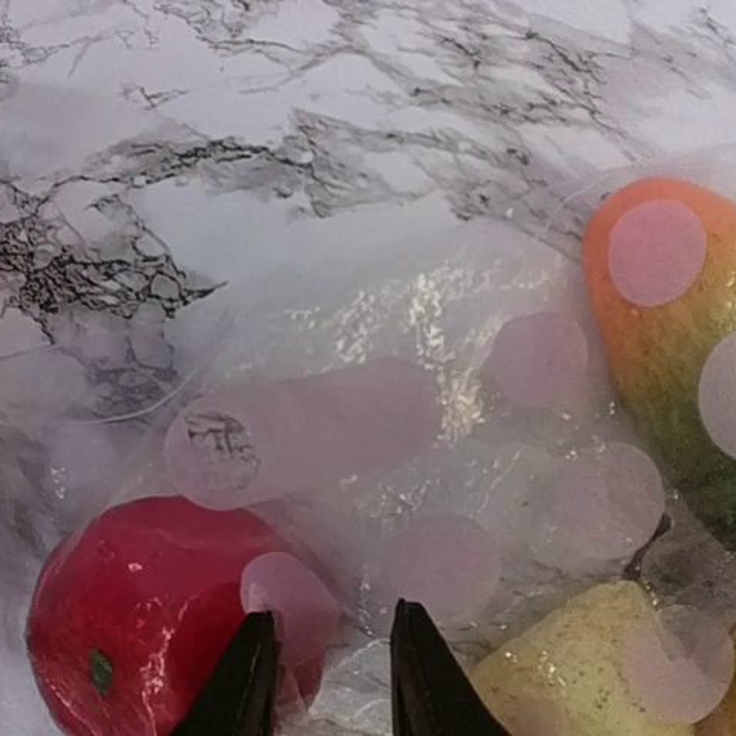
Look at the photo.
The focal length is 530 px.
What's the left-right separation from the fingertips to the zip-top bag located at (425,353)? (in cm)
Right: 2.9cm.

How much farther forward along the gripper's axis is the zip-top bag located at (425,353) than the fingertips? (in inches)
Approximately 3.1in.

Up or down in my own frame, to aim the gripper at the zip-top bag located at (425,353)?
Up.

